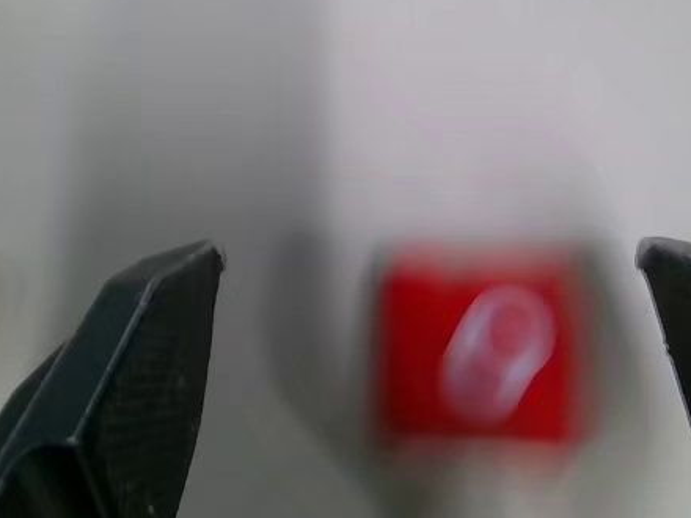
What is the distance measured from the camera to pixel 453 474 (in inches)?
3.93

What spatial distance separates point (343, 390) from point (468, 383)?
0.020 meters

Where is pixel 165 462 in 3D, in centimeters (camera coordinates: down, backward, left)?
(2.4, -7.4, 2.1)

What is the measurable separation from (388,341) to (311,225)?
27 mm

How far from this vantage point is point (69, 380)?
0.206 feet

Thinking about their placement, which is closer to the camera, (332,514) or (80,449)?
(80,449)

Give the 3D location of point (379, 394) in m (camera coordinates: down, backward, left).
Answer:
(0.022, -0.102, -0.006)

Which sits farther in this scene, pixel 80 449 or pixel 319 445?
pixel 319 445

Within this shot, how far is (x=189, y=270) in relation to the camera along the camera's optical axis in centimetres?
8.5

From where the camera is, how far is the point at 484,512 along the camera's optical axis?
0.099 m

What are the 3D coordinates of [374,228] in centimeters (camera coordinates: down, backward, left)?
(-0.6, -11.6, -0.5)

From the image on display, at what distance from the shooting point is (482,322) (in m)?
0.100

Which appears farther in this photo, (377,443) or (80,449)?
(377,443)

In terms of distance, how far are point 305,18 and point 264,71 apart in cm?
1.6

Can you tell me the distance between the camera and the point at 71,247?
0.117 metres

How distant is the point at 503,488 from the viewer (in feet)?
0.326

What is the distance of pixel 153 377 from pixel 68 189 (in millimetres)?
65

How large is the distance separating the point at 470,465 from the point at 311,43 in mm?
90

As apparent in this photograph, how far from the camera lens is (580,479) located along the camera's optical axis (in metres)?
0.099

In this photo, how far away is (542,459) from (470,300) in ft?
0.089

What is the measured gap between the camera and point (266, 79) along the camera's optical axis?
0.425 feet
